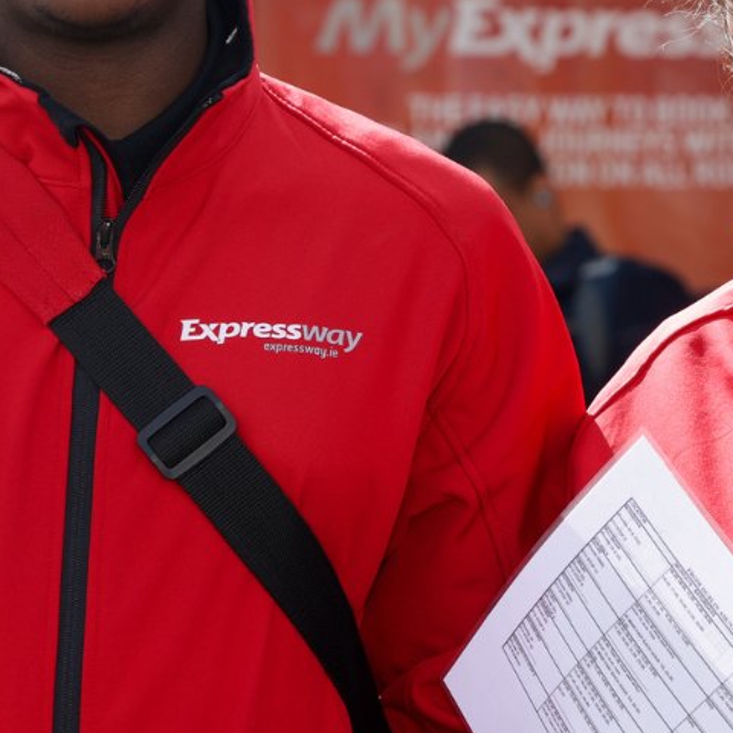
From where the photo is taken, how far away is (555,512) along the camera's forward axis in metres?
2.34

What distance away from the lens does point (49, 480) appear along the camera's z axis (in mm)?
2057

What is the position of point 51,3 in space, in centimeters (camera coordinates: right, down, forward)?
(-31, -36, 214)

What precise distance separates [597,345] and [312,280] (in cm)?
370

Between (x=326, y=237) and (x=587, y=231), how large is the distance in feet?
13.7

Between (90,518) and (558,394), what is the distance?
57cm

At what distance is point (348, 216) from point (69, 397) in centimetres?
36

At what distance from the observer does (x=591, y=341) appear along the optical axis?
5.82 metres

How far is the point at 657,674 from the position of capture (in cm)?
195

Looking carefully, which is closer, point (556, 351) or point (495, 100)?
point (556, 351)

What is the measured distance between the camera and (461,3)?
6.24m

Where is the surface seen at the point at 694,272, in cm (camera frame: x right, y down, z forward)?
(99, -28, 653)

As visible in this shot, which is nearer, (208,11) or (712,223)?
(208,11)

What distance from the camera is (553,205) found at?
6.24 metres

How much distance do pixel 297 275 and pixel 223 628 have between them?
363 mm

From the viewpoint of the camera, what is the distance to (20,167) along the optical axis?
2146mm

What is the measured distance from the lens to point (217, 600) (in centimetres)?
207

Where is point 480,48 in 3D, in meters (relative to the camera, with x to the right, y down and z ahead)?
(0.33, -0.93, 6.28)

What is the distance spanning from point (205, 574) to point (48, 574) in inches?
5.9

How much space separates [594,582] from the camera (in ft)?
6.63
